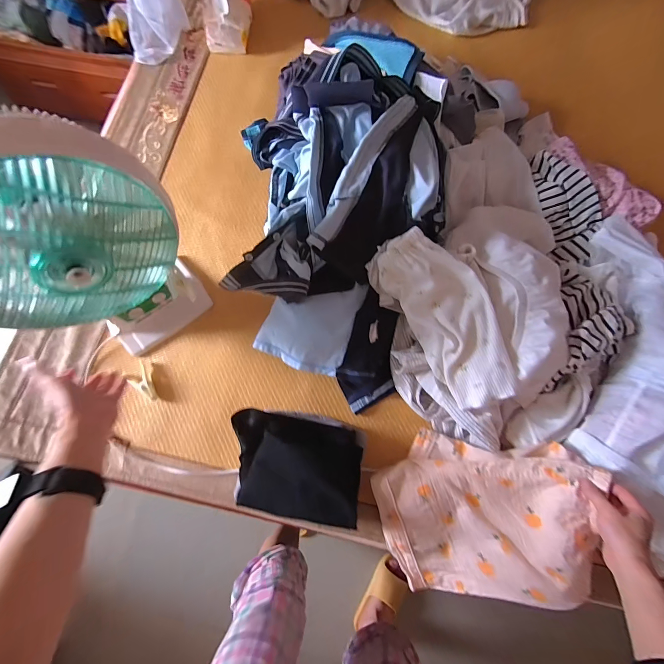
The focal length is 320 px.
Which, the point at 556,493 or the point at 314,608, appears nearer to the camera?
the point at 556,493

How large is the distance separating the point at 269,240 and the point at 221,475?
1.437 ft

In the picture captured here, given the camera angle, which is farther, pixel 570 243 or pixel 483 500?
pixel 570 243

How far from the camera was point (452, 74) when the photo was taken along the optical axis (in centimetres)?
71.5

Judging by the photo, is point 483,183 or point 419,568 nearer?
point 419,568

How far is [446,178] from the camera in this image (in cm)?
60.6

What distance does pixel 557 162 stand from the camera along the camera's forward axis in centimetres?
61.8

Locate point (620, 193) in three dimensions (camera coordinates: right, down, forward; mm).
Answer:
(550, -264, 602)

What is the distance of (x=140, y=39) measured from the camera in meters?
0.757

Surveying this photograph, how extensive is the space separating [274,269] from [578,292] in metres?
0.543

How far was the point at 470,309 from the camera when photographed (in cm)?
49.9

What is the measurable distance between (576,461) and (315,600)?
42.38 inches

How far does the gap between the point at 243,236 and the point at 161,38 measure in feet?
1.780

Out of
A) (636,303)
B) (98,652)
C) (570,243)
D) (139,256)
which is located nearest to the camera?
(139,256)

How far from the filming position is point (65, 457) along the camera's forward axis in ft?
1.069

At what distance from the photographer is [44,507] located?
0.278m

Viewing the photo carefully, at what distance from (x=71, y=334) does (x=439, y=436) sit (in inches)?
29.32

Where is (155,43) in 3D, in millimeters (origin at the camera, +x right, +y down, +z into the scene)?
(-427, -700, 765)

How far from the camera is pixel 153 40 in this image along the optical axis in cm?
76.1

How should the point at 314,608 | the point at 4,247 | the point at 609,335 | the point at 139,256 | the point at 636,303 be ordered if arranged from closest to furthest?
1. the point at 4,247
2. the point at 139,256
3. the point at 609,335
4. the point at 636,303
5. the point at 314,608

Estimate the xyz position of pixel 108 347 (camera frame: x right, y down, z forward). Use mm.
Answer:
(-453, 31, 638)

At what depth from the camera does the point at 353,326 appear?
56.2 centimetres

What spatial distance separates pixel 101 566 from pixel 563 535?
117.8 centimetres
